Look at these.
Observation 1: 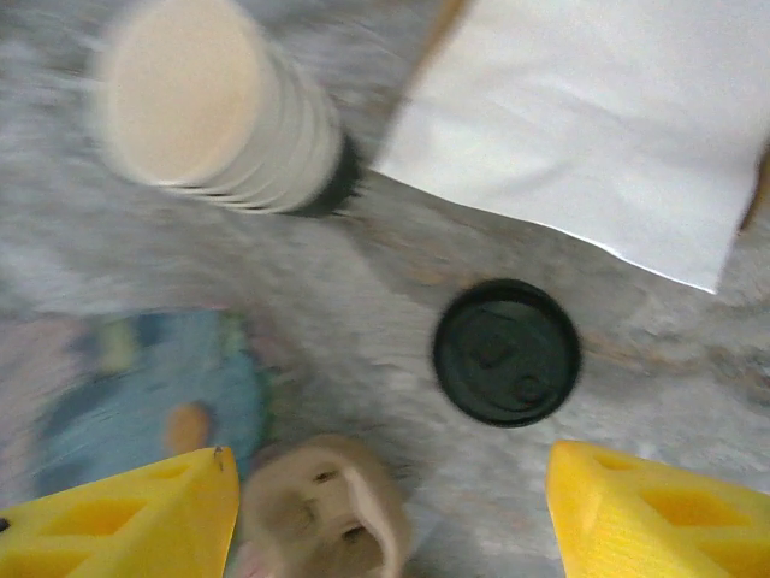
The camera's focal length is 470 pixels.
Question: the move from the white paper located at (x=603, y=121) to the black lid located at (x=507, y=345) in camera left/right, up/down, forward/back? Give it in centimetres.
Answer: 6.1 cm to the left, 13.3 cm down, 1.0 cm back

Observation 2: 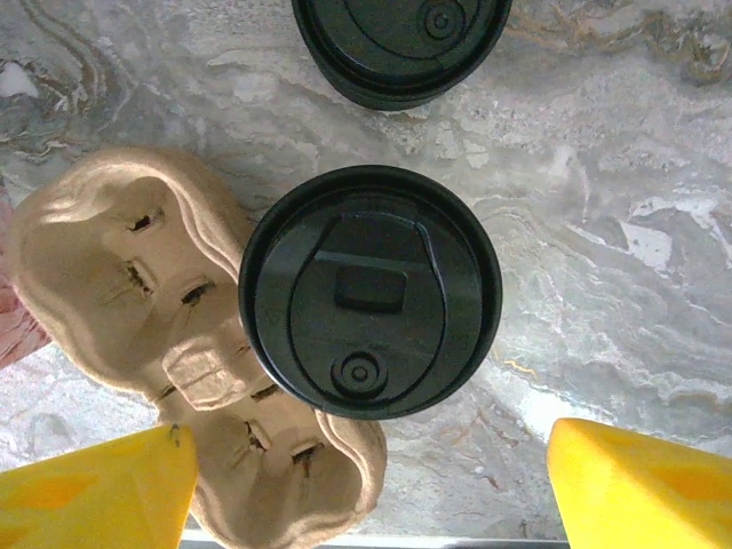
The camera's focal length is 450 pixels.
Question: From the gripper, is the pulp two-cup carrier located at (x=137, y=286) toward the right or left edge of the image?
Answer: left

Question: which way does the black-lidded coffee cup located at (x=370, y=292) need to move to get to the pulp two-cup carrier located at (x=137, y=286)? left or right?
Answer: left

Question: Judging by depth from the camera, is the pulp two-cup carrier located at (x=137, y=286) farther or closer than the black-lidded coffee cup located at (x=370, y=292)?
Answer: farther

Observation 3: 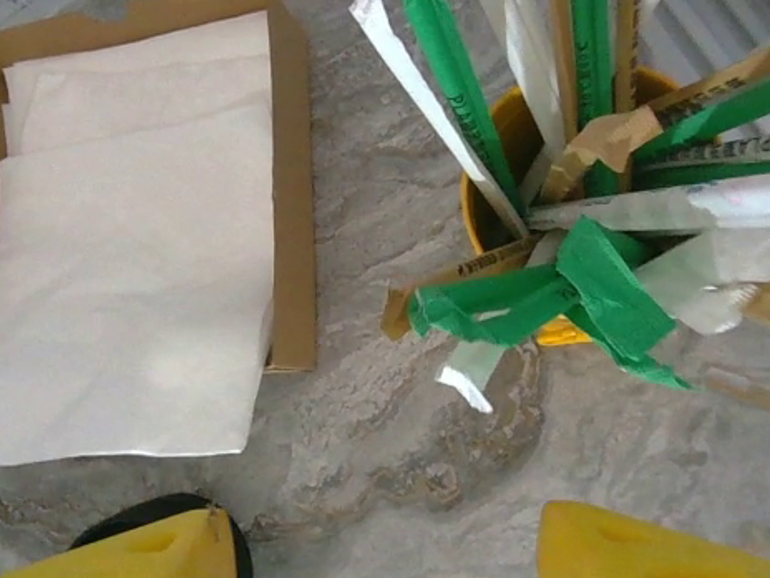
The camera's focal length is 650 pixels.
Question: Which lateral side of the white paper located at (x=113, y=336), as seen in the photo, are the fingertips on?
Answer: right

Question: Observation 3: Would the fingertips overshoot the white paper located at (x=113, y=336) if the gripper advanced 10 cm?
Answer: no

